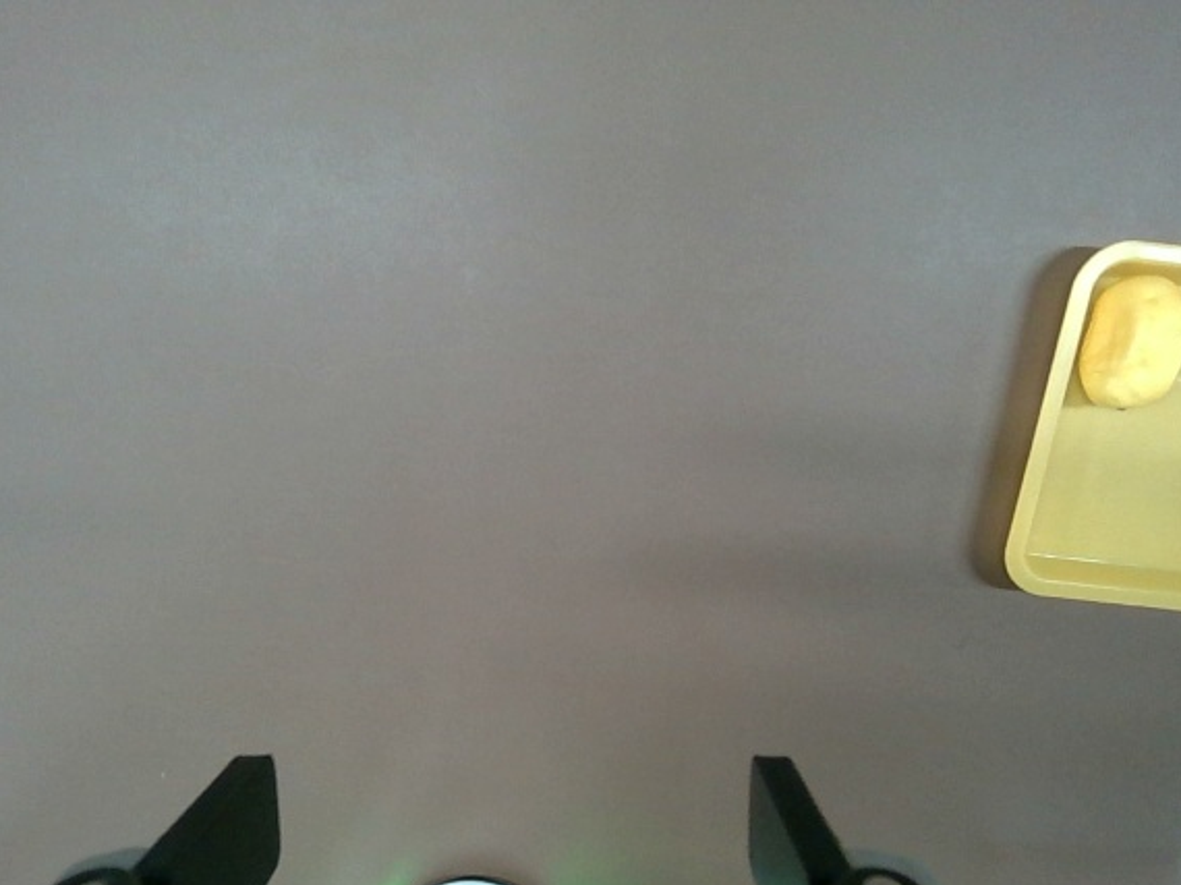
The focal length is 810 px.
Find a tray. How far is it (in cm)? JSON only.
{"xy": [1119, 508], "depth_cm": 61.6}
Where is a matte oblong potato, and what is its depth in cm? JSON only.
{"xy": [1142, 322], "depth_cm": 55.4}
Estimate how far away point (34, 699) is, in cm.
69.8
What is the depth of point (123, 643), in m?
0.682
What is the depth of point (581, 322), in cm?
60.3
